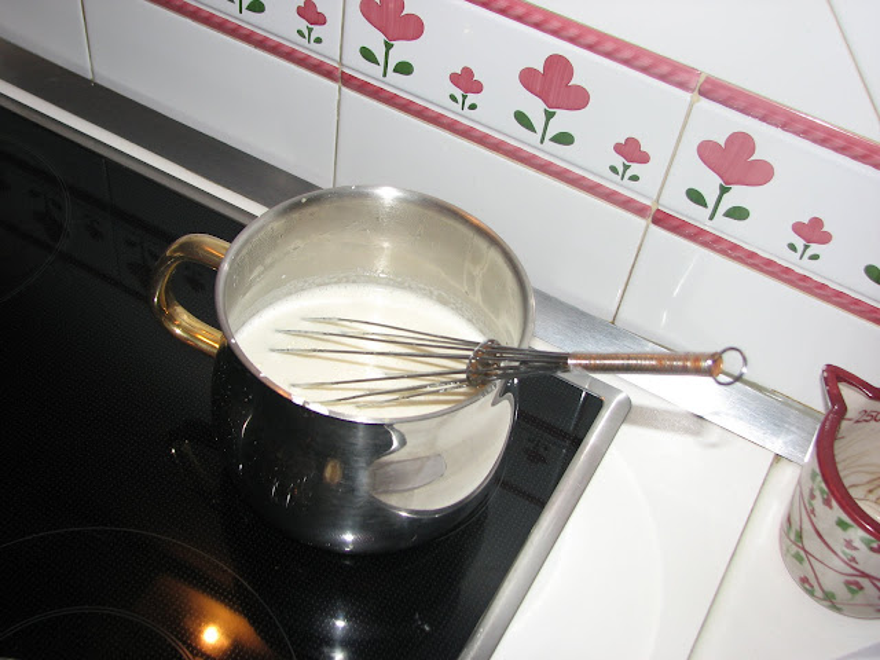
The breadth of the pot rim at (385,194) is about 0.150 meters.
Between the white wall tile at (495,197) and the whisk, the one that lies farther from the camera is the white wall tile.
